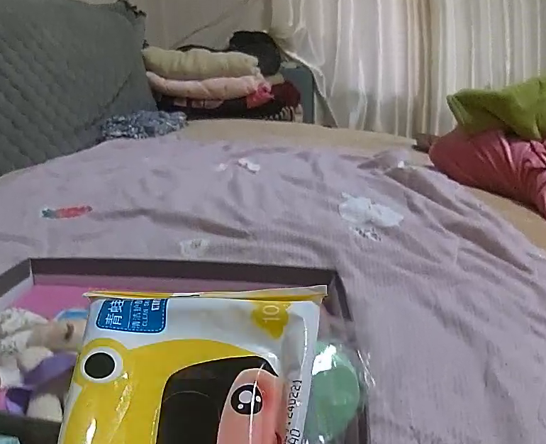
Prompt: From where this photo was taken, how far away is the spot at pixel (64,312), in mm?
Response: 340 mm

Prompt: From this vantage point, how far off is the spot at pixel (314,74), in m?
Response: 2.714 m

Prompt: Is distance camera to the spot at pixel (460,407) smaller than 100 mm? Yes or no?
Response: No

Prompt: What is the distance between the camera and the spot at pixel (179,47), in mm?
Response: 2607 mm

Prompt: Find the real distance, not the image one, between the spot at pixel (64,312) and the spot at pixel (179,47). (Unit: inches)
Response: 102.1 in

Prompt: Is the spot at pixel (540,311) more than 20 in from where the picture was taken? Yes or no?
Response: No

